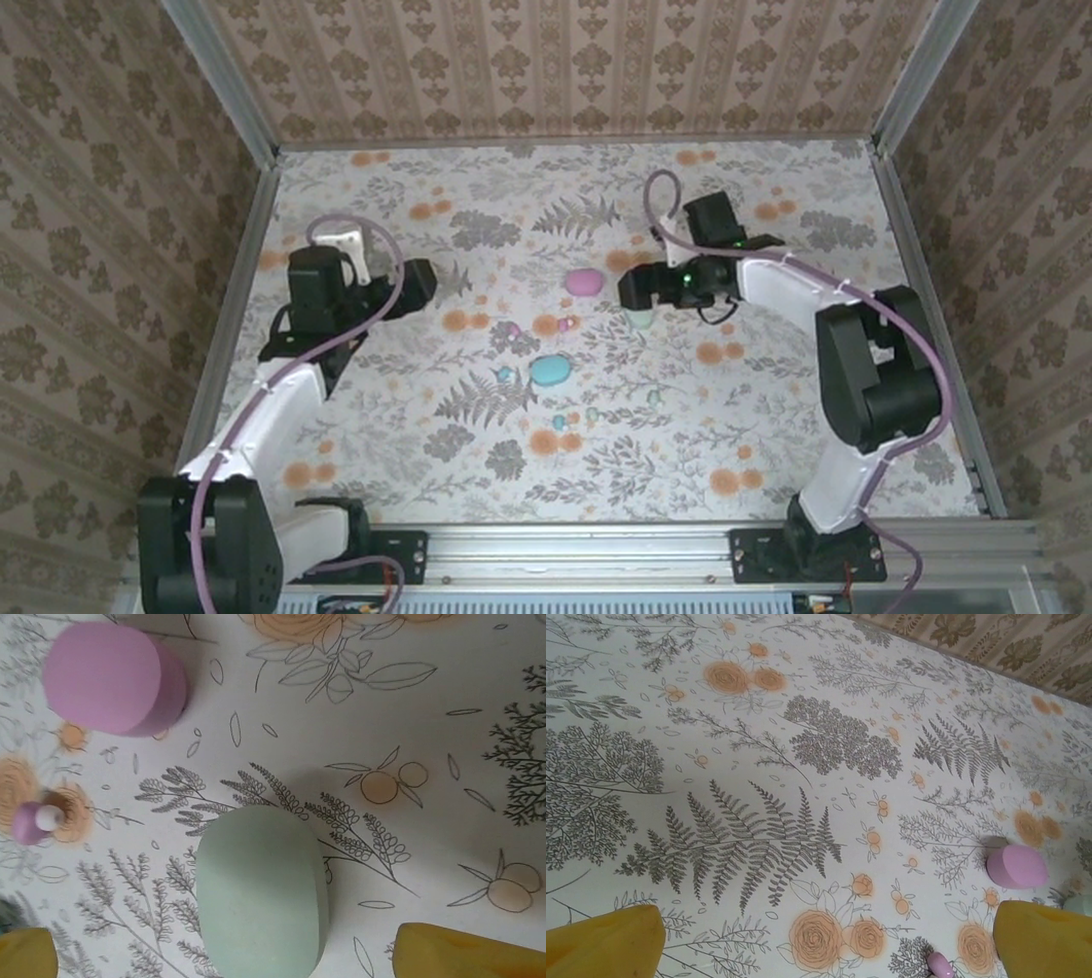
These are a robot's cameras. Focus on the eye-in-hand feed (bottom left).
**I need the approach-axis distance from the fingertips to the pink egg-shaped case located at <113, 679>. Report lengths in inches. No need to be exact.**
3 in

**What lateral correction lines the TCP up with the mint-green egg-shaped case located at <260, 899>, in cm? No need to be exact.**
Right 1 cm

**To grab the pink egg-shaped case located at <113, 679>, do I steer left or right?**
Left

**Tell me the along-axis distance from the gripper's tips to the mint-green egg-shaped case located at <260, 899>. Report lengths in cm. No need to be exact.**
3 cm

